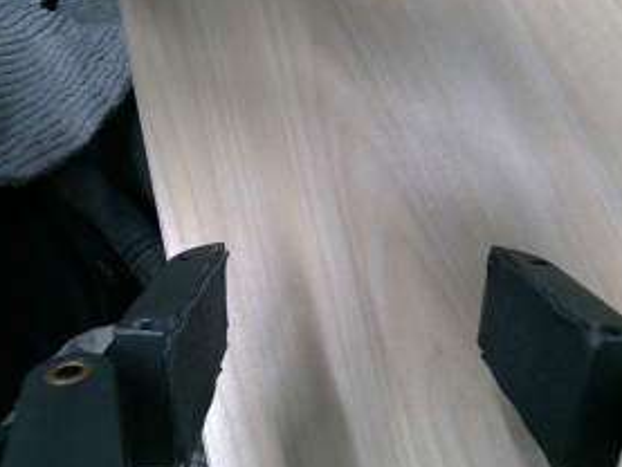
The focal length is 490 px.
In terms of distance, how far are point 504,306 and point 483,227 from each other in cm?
6.7

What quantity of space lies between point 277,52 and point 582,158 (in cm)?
11.3

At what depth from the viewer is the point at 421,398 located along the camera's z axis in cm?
13.5

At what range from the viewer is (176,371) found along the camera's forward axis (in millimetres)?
69

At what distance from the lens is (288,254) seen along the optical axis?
0.151 m

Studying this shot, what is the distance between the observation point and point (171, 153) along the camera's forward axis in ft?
0.538

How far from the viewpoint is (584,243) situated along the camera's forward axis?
6.03 inches

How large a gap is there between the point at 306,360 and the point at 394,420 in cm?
2.9

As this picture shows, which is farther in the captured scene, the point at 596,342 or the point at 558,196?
the point at 558,196

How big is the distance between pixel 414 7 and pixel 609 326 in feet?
0.514

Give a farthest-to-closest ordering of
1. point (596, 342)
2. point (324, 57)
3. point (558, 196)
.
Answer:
point (324, 57) → point (558, 196) → point (596, 342)

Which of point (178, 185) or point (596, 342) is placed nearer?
point (596, 342)

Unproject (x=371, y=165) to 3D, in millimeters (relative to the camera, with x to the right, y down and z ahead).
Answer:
(20, -23, 163)

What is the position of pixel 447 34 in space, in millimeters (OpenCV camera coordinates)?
(51, -75, 185)

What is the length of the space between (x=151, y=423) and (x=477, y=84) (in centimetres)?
15.7

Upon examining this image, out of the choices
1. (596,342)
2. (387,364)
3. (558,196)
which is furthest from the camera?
(558,196)

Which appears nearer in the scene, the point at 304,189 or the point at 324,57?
the point at 304,189

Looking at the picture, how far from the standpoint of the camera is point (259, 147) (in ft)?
0.542

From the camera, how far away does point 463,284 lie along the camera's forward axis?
148mm

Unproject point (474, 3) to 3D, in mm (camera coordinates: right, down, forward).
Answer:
(64, -89, 191)

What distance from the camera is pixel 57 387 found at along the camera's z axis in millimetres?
61

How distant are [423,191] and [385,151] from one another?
1.9cm

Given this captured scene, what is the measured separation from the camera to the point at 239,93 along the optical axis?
17.4cm
